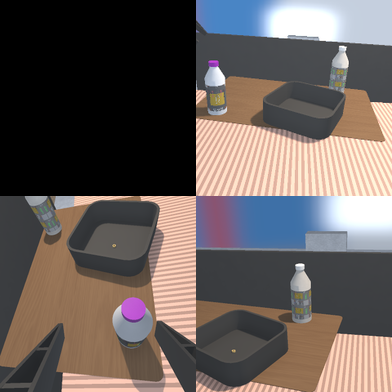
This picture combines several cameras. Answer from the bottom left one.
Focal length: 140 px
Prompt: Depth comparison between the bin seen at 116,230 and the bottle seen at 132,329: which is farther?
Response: the bin

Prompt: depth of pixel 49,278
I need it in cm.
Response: about 45.4 centimetres

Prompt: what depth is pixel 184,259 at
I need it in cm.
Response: about 39.1 centimetres

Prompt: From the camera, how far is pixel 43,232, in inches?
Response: about 22.6 inches

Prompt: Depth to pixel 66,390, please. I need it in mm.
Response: about 301 millimetres

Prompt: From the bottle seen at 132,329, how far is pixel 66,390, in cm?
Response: about 23.0 centimetres

